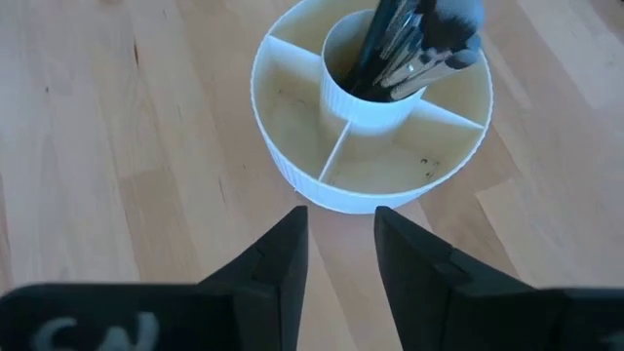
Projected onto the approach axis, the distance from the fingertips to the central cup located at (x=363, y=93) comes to 11.0 cm.
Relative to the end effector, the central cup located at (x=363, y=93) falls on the right.
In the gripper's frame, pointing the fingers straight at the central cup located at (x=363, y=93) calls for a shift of 2.3 cm to the right and 3.3 cm up.
